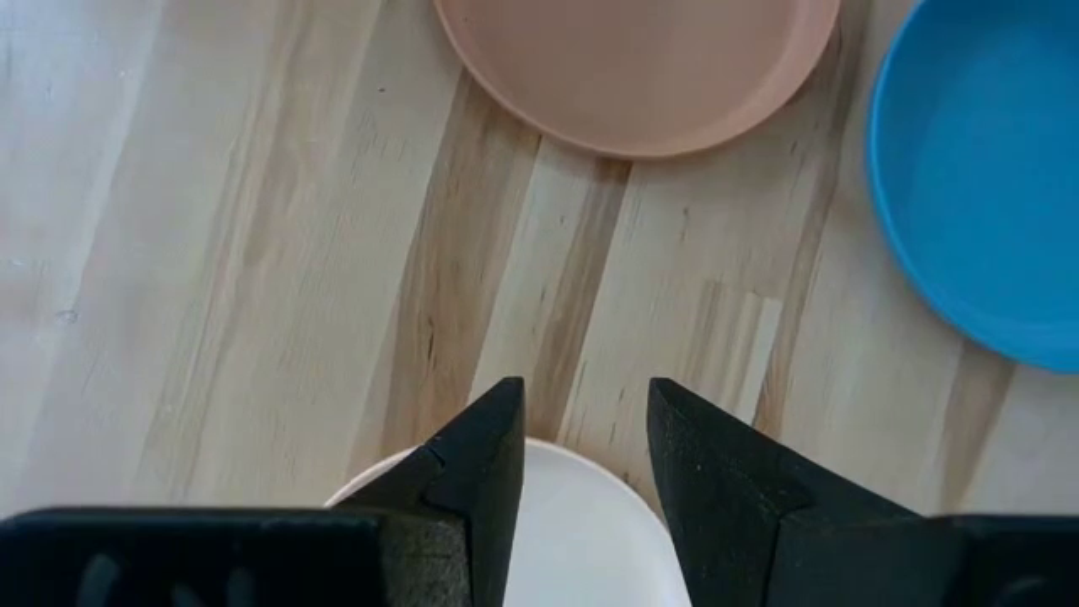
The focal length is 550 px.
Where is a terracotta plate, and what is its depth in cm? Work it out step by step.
Position in the image: (643, 78)
Endpoints: (476, 79), (805, 79)
Size in pixels = 805 - 476 = 329 px
Physical size ≈ 15.4 cm
Distance from the camera = focal length · physical size / size in pixels = 550 · 15.4 / 329 = 25.7 cm
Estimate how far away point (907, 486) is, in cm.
26.4
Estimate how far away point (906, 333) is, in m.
0.265
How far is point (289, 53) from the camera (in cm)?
24.6
